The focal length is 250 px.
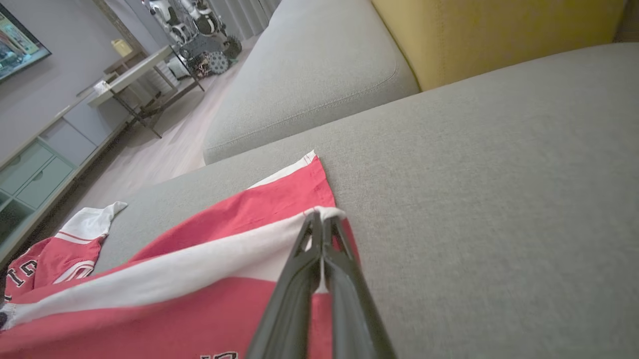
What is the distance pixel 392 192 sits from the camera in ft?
0.800

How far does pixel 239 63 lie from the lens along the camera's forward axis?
256.2cm

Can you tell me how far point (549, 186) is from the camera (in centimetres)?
19.0

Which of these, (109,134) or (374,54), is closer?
(374,54)

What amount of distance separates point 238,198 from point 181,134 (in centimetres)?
185.9

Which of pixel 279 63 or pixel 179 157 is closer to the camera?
pixel 279 63

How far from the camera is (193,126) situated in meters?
1.846

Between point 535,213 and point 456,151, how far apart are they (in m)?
0.092

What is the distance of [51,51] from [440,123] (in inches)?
135.07

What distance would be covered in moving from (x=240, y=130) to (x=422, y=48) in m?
0.424

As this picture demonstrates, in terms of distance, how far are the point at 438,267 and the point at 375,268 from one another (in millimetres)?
47

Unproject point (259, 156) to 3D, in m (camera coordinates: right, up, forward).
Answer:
(-0.100, 0.073, 0.410)

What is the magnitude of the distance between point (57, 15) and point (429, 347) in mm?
3809

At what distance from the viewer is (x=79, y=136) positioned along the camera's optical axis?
1917 mm

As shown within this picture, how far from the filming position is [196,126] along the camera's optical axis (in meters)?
1.813

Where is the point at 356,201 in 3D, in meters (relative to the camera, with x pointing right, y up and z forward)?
(0.038, -0.001, 0.253)

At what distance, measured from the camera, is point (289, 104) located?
559mm

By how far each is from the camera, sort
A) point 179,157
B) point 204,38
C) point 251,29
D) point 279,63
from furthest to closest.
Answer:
point 251,29 > point 204,38 > point 179,157 > point 279,63

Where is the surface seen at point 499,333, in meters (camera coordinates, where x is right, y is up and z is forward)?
(0.113, -0.084, 0.150)

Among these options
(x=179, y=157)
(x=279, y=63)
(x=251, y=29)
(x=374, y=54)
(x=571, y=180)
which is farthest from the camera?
(x=251, y=29)

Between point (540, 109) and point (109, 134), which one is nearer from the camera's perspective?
point (540, 109)

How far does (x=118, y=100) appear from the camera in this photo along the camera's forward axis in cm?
226.9

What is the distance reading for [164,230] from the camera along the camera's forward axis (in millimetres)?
367
